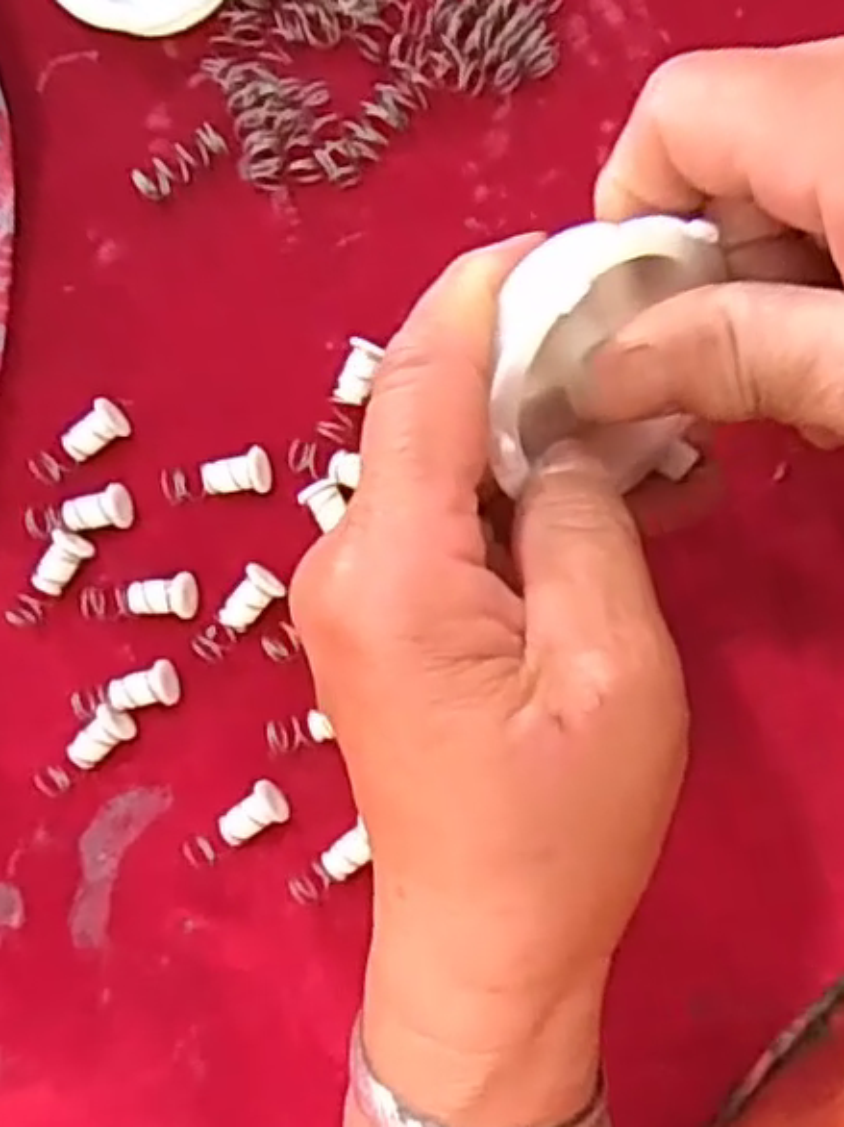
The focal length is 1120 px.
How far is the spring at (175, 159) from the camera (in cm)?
29.6
